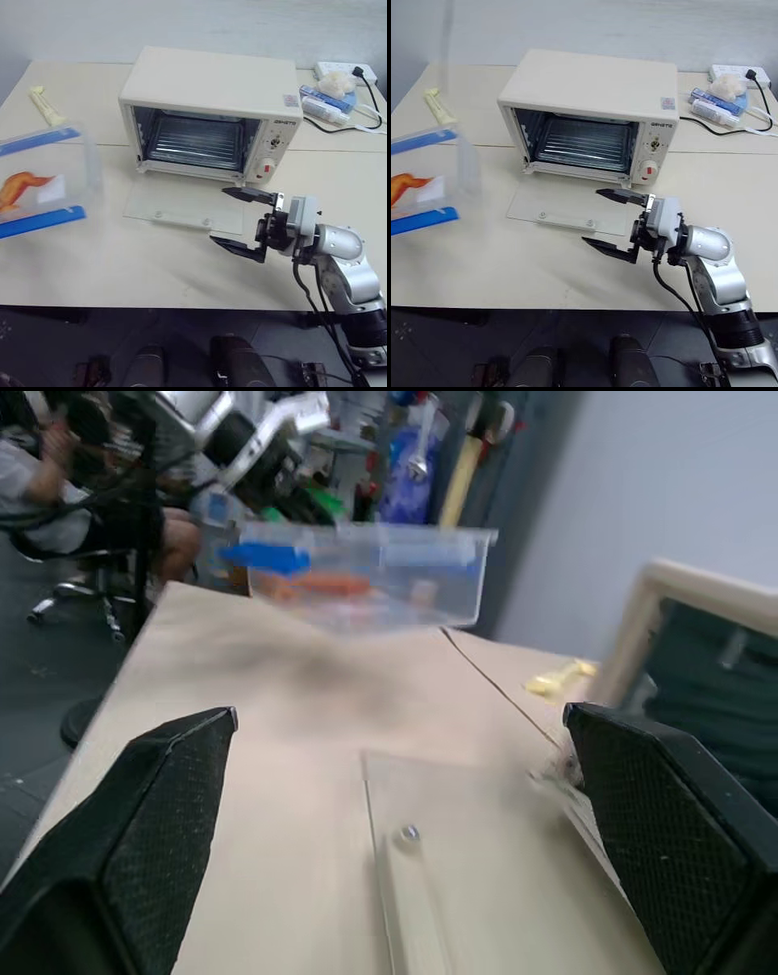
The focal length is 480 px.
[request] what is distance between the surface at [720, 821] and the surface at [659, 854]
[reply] Straight line: 1.2 cm.
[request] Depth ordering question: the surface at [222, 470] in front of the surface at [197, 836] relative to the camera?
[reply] No.
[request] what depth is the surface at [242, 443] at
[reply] 34.2 cm.
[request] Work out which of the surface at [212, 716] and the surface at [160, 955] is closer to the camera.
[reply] the surface at [160, 955]
